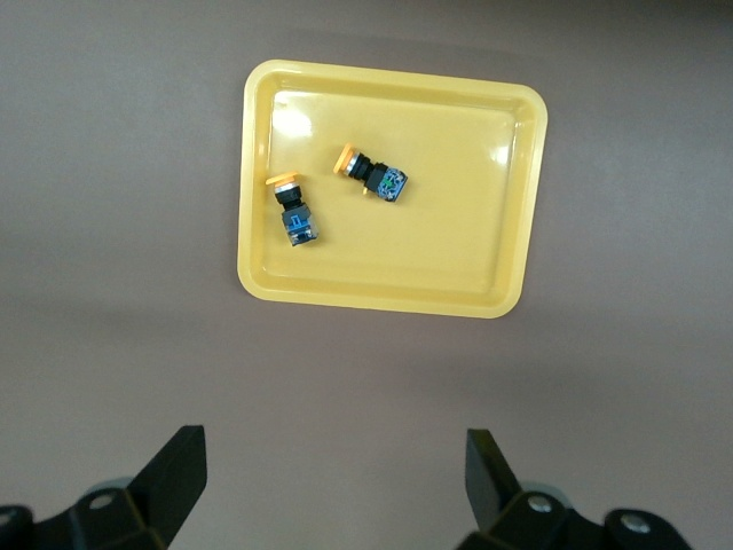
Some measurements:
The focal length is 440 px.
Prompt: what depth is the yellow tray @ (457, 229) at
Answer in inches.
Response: Looks like 21.1 in.

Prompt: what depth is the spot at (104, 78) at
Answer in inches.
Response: Looks like 19.5 in.

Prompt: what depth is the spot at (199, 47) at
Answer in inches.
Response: Looks like 19.4 in.

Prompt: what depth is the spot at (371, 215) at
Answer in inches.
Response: Looks like 21.0 in.

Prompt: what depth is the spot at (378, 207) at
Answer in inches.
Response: Looks like 20.9 in.

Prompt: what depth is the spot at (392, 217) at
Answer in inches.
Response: Looks like 21.0 in.

